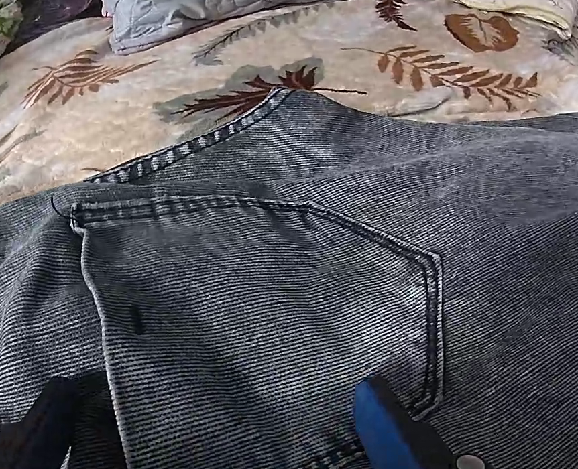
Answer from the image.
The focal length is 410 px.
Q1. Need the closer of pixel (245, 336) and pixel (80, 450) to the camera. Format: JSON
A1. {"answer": "pixel (80, 450)"}

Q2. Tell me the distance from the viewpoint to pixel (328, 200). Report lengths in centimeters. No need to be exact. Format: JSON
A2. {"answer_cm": 19}

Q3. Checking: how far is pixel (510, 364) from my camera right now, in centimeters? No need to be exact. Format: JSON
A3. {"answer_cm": 13}

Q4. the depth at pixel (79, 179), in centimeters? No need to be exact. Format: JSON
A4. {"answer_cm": 24}

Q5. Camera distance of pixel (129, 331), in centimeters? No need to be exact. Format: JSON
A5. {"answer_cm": 11}

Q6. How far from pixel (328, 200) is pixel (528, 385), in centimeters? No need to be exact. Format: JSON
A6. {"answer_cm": 12}

